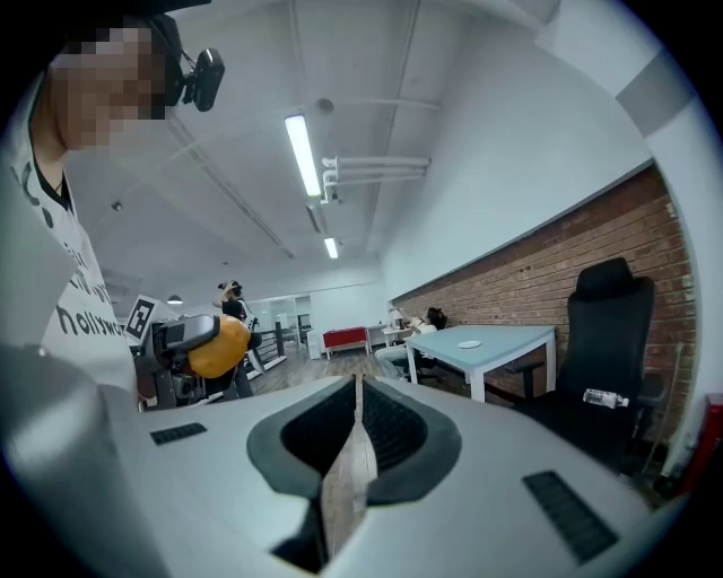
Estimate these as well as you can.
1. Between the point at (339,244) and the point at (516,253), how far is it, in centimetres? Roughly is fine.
354 centimetres.
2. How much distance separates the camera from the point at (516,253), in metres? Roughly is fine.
1.07 metres.
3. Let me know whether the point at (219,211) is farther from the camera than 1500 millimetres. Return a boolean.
True
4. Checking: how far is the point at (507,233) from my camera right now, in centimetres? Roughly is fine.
101 centimetres.
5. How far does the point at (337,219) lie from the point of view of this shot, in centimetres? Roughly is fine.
280 centimetres.
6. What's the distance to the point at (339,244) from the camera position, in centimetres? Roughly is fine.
404 centimetres.
